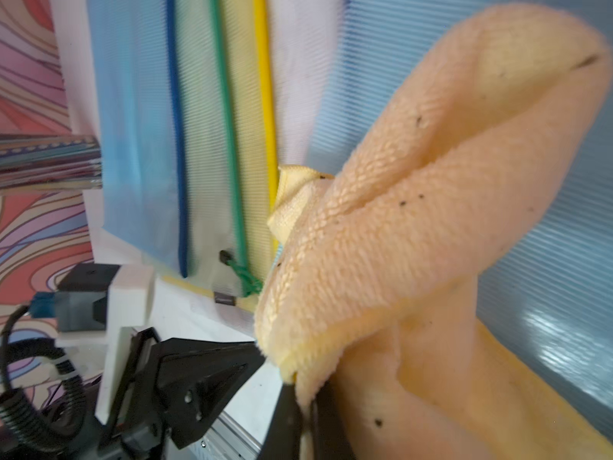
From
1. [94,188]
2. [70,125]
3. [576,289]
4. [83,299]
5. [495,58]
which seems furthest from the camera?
[70,125]

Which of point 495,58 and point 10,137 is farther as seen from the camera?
point 10,137

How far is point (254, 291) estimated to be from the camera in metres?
0.254

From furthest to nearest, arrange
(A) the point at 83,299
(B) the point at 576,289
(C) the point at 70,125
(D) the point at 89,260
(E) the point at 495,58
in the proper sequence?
(D) the point at 89,260
(C) the point at 70,125
(A) the point at 83,299
(B) the point at 576,289
(E) the point at 495,58

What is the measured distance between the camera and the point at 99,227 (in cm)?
50.6

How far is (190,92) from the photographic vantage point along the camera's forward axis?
257 millimetres

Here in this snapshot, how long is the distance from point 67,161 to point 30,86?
0.202m

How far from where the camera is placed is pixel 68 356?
0.562 ft

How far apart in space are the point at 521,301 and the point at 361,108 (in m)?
0.136

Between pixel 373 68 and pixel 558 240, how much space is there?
0.129m

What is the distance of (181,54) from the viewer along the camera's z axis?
9.97 inches

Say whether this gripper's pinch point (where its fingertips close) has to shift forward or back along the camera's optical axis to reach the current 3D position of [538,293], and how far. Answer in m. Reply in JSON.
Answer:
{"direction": "forward", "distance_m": 0.033}

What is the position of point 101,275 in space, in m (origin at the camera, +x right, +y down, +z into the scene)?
(-0.132, 0.027, 0.171)

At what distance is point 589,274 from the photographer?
0.375 ft

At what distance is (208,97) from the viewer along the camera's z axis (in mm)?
243

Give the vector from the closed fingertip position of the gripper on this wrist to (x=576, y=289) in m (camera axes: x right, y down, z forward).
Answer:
(0.121, -0.025, 0.024)

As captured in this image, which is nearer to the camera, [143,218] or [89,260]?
[143,218]

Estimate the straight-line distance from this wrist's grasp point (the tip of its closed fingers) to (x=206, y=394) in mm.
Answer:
179

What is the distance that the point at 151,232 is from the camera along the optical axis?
36.6cm

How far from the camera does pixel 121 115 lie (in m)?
0.358

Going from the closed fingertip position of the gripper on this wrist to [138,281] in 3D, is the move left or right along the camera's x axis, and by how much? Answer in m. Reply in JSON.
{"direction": "left", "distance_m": 0.119}

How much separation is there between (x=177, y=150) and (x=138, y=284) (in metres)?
0.161

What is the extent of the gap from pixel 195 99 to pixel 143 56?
107 mm

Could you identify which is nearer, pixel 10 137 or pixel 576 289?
pixel 576 289

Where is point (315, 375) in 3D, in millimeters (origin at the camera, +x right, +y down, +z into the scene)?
(3, 38, 71)

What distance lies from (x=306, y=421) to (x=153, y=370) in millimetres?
181

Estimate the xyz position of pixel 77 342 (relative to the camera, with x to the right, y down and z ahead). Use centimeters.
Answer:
(-14.0, 6.5, 16.3)
